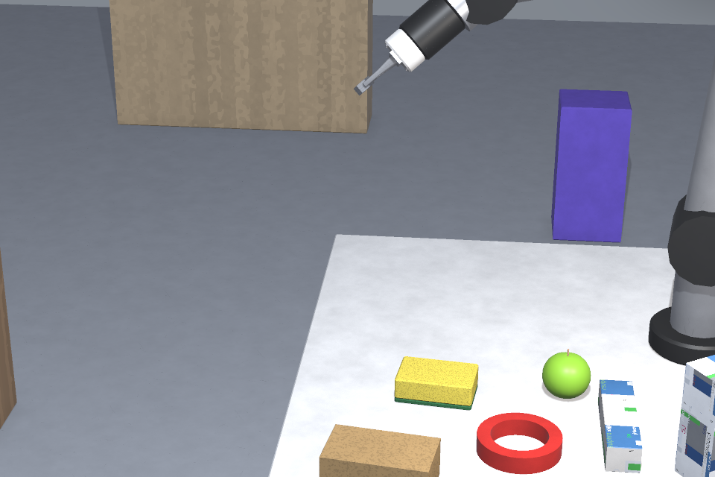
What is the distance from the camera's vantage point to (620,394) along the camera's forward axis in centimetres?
191.9

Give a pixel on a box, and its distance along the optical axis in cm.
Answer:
(620,426), 184.5 cm

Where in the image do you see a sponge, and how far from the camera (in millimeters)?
(436, 383), 1947 millimeters

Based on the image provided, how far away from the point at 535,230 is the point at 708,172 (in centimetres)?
228.5

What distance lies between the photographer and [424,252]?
2426 millimetres

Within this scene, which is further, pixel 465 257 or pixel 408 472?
pixel 465 257

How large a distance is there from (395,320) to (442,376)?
0.25 m

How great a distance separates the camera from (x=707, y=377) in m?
1.72

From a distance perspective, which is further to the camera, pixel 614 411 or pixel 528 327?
pixel 528 327

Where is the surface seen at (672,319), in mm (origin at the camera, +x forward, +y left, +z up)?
(2102, -463, -119)

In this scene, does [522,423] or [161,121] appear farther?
[161,121]

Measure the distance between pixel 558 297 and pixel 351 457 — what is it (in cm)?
64.3

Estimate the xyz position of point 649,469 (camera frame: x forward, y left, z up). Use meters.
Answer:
(1.821, -0.373, -0.294)

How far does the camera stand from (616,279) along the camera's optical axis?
2.33 meters

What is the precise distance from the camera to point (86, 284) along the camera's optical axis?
12.847ft

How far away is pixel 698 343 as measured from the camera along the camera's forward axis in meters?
2.06

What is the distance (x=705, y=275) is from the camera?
201.3 centimetres

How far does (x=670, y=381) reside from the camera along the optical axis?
202.7 cm

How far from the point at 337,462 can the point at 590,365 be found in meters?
0.49
